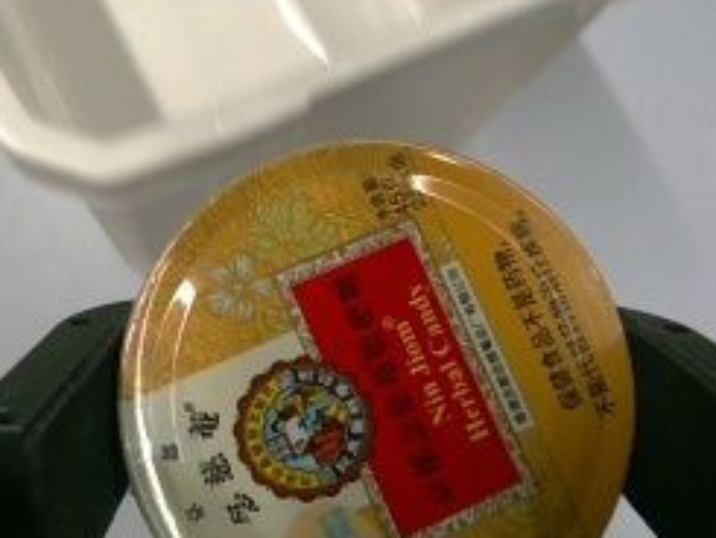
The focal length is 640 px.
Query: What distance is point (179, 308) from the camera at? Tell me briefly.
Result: About 7.8 cm from the camera.
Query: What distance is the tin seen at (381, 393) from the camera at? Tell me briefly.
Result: About 8.0 cm from the camera.
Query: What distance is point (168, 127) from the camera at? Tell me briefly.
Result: About 24.1 cm from the camera.
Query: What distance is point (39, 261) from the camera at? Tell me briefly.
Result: About 22.3 cm from the camera.
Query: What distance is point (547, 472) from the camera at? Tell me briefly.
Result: About 8.1 cm from the camera.
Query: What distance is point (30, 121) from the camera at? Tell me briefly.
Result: About 23.4 cm from the camera.
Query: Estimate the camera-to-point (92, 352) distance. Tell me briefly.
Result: 7.8 cm, roughly.
